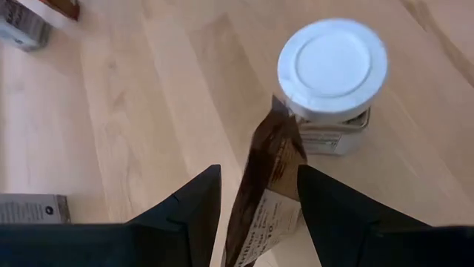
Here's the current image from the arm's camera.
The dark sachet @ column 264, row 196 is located 15 mm from the end effector's fingertips.
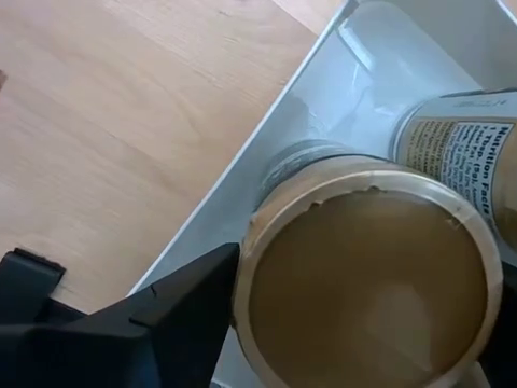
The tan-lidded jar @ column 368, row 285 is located 32 mm from the end effector's fingertips.
